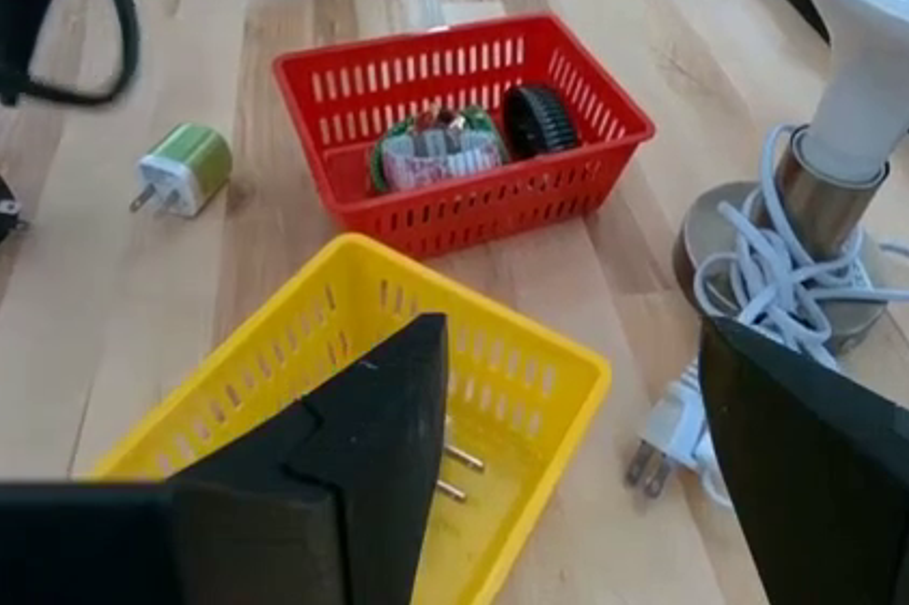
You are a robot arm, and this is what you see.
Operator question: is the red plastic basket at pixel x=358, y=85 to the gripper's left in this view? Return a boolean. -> true
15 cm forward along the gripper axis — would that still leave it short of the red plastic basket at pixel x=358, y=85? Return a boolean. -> true
